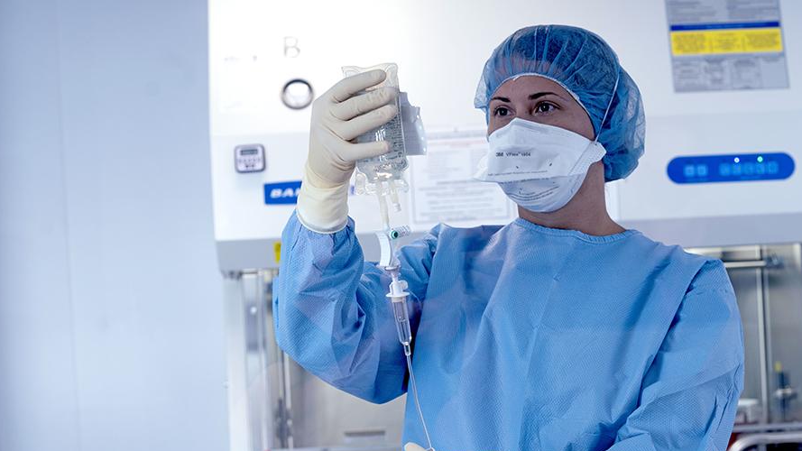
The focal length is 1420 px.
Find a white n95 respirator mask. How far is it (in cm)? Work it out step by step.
Pixel: (539, 163)
Endpoints: (481, 161), (602, 158)
Size in the image = √((602 − 481)² + (161 − 158)²) = 121 px
Physical size ≈ 15.0 cm
Distance from the camera = focal length × physical size ÷ size in the image = 1420 × 15.0 ÷ 121 = 176.0 cm
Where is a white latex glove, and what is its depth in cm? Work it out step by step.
Pixel: (340, 147)
Endpoints: (312, 230), (373, 69)
Size in the image = √((373 − 312)² + (230 − 69)²) = 172 px
Physical size ≈ 19.7 cm
Distance from the camera = focal length × physical size ÷ size in the image = 1420 × 19.7 ÷ 172 = 162.6 cm
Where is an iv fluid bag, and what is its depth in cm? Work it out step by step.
Pixel: (391, 134)
Endpoints: (385, 193), (395, 64)
Size in the image = √((395 − 385)² + (193 − 64)²) = 129 px
Physical size ≈ 15.5 cm
Distance from the camera = focal length × physical size ÷ size in the image = 1420 × 15.5 ÷ 129 = 170.6 cm
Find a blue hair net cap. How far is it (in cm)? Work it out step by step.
Pixel: (581, 80)
Endpoints: (508, 38), (643, 134)
Size in the image = √((643 − 508)² + (134 − 38)²) = 166 px
Physical size ≈ 21.6 cm
Distance from the camera = focal length × physical size ÷ size in the image = 1420 × 21.6 ÷ 166 = 184.8 cm
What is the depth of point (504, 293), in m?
1.83
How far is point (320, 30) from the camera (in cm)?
215.8
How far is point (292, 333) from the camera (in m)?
1.72
